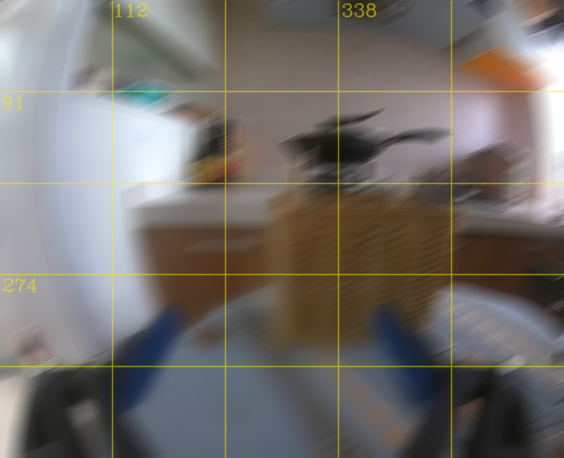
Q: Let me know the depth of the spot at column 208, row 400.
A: 0.163 m from the camera.
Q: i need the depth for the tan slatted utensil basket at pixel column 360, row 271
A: Roughly 0.207 m from the viewpoint.
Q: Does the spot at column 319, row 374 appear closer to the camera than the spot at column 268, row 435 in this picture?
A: no
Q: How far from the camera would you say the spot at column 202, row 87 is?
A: The camera is 0.931 m from the spot at column 202, row 87.
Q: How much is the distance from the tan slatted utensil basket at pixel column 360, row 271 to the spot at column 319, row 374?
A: Roughly 0.104 m in a straight line.
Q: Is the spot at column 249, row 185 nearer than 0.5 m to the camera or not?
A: no
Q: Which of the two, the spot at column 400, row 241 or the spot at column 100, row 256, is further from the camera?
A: Looks like the spot at column 100, row 256.
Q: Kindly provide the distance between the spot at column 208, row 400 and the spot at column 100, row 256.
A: They're about 0.379 m apart.
